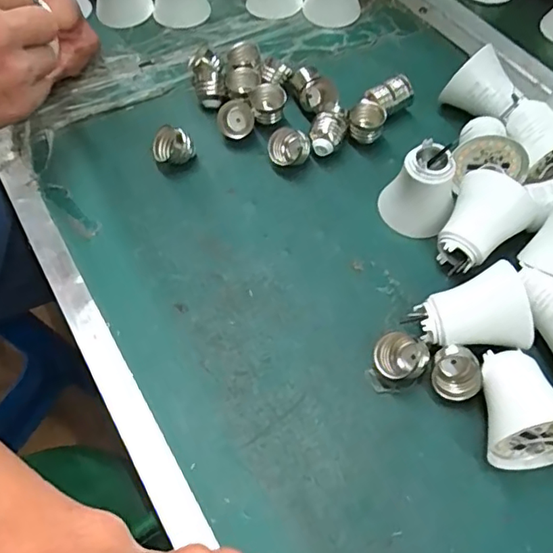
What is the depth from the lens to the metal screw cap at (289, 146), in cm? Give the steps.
Edge pixels: (267, 146), (310, 146)
True span across the view ~ 3.2 cm
Apparent span = 310 - 267 = 43 px
Focal length ~ 540 px
Depth = focal length * true span / apparent span = 540 * 3.2 / 43 = 40.2 cm
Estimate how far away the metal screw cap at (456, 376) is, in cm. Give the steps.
Edge pixels: (456, 345), (456, 402)
True span across the view ~ 3.3 cm
Apparent span = 402 - 345 = 57 px
Depth = focal length * true span / apparent span = 540 * 3.3 / 57 = 31.3 cm
